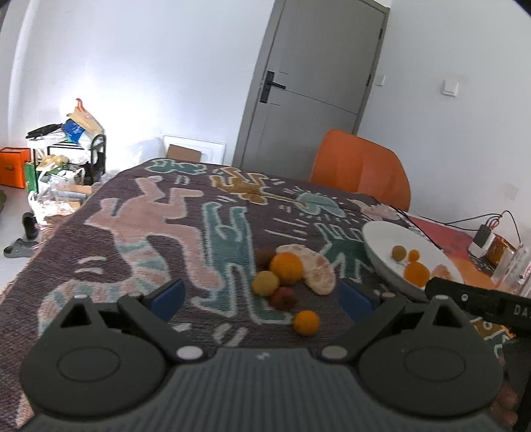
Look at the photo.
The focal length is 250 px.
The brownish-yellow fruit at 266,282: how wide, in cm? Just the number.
2.5
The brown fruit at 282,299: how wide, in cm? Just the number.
2.5
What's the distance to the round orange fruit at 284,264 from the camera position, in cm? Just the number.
26.1
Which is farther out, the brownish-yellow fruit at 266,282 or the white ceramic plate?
white ceramic plate
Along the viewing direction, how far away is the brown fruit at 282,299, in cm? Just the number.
23.1
